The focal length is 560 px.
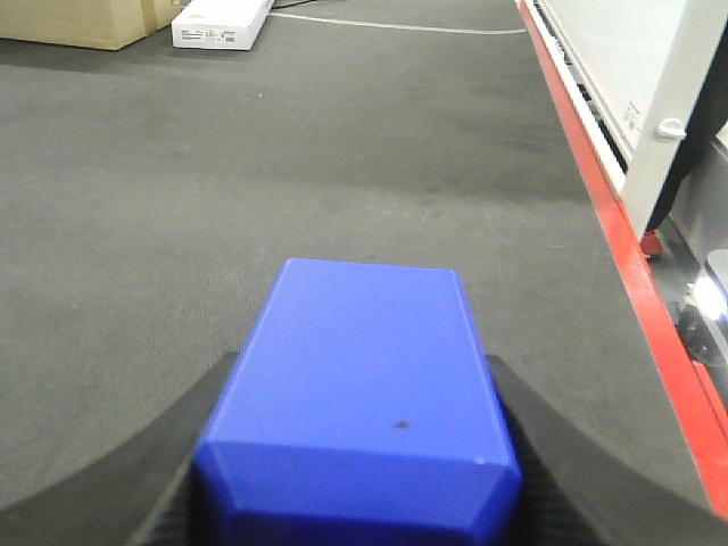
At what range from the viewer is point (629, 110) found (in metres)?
0.708

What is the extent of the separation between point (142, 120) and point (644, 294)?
2.149 ft

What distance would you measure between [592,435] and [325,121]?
0.565m

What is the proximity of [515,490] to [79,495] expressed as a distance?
0.201 feet

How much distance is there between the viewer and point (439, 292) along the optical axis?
0.435 ft

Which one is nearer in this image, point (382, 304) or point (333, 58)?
point (382, 304)

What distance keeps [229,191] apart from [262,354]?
0.549 m

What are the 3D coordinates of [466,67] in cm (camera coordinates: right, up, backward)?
(18.9, 34.1, -103.4)

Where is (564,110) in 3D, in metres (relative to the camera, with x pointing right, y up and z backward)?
(0.310, 0.222, -0.874)

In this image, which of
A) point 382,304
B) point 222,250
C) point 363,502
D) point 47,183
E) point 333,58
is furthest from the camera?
point 333,58

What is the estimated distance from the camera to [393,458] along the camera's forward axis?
83mm

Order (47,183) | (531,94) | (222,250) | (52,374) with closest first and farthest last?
(52,374)
(222,250)
(47,183)
(531,94)

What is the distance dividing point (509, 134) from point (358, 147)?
0.217 metres

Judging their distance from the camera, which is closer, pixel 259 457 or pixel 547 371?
pixel 259 457

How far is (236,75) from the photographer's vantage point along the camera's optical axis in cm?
94.9

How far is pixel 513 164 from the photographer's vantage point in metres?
0.715

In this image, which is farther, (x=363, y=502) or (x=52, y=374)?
(x=52, y=374)

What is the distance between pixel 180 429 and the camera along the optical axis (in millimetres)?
92

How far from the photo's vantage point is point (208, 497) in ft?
0.279

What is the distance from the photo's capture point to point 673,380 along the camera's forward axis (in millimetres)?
426

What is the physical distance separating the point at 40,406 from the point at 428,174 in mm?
469

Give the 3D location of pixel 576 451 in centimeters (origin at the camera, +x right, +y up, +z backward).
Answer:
(3.3, -3.0, -8.8)

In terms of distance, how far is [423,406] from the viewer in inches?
3.67
